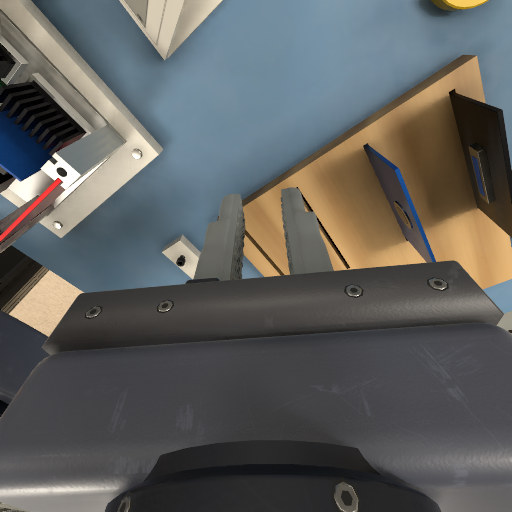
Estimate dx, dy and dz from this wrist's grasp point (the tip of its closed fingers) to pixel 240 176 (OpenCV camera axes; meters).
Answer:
(-0.019, -0.051, 0.115)

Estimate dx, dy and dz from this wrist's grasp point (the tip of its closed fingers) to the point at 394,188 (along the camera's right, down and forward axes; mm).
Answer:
(109, -25, 61)

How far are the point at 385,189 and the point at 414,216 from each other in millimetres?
56

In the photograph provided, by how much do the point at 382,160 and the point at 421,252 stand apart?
108 millimetres

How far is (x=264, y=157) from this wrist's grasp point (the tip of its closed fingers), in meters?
0.122

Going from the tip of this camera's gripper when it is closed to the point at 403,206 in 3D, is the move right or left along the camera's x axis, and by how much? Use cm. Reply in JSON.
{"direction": "right", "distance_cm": 11.9}

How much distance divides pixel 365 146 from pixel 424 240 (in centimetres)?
9.5

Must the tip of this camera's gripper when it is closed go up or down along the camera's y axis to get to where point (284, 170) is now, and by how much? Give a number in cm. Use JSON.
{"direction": "up", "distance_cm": 5.6}

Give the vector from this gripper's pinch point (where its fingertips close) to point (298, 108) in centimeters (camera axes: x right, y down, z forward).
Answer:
(3.3, -9.9, 7.7)

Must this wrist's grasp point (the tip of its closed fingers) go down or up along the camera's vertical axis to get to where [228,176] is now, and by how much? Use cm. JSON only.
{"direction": "up", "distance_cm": 5.1}

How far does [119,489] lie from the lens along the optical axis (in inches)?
1.86

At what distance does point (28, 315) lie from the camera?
5.743 feet

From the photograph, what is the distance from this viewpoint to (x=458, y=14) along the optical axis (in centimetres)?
19.9

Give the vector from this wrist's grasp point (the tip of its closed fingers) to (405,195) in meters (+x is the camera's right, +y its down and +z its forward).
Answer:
(0.107, -0.016, 0.041)

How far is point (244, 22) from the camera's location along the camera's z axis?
204 millimetres

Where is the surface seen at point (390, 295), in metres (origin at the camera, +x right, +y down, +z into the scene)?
(0.033, 0.010, 0.068)

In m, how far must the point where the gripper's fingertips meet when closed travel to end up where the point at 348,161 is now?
0.131

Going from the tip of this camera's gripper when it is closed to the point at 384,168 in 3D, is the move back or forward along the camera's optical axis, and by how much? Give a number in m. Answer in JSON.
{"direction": "forward", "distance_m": 0.055}

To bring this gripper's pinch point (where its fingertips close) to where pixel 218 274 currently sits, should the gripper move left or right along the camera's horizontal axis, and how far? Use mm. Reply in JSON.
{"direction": "left", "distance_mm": 18}

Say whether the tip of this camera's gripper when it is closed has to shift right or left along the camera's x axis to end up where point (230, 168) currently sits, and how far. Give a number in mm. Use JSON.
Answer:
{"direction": "left", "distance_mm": 29}
